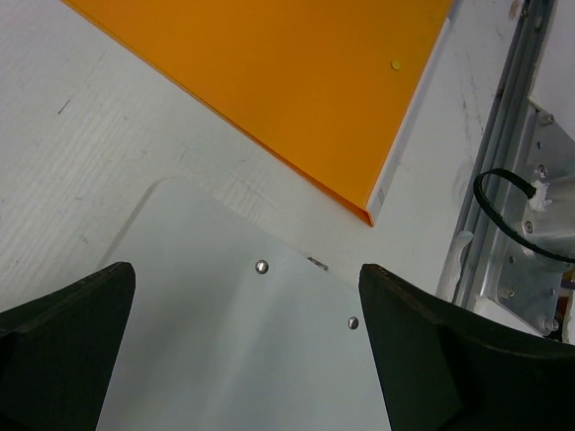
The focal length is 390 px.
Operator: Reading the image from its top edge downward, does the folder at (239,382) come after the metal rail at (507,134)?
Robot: Yes
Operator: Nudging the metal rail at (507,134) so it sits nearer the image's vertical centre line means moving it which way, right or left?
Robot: Left
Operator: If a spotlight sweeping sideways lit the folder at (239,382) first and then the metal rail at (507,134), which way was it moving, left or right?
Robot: Right
